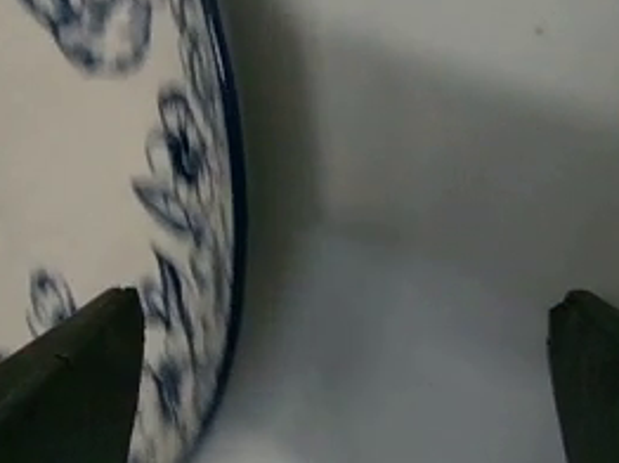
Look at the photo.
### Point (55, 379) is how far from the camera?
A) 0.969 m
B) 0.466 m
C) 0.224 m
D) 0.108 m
D

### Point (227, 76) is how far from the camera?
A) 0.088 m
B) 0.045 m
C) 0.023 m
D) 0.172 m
D

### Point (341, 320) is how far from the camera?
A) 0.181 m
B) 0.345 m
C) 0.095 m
A

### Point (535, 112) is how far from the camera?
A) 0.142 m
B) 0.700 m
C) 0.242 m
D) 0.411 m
A

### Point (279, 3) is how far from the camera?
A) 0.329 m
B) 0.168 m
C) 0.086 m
B

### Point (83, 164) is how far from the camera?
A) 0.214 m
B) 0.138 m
A

